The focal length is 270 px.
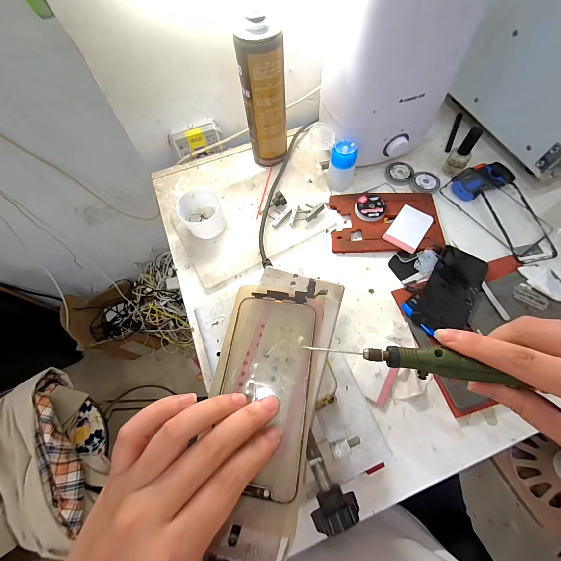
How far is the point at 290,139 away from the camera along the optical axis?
0.51 m

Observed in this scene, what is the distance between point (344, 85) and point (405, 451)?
0.47 meters

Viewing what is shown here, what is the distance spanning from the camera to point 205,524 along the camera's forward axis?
146mm

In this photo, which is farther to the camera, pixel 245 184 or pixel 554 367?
pixel 245 184

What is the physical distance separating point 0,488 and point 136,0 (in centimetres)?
85.7

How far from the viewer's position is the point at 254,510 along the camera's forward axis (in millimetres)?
183

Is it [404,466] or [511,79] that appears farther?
[511,79]

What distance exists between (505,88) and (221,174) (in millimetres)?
488

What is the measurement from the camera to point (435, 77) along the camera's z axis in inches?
14.48

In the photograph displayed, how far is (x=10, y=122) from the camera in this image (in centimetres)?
51.3

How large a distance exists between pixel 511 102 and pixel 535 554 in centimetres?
121.9

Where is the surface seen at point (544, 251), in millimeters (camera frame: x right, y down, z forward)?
(394, -43, 408)

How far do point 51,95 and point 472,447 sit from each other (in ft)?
2.94

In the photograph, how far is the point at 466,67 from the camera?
473 mm

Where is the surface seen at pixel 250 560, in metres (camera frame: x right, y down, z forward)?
(-0.019, 0.179, 0.175)

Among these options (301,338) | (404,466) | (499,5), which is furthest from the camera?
(499,5)

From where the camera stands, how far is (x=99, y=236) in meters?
0.90

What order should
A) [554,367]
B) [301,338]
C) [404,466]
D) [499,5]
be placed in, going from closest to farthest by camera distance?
[554,367] → [301,338] → [404,466] → [499,5]

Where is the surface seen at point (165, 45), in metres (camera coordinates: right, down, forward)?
(-0.165, -0.338, 0.393)

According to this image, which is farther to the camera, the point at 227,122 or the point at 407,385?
the point at 227,122

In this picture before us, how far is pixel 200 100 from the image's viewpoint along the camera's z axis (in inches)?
18.62

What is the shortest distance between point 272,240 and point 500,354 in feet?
1.07

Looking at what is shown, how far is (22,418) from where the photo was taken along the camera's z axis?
0.58 m
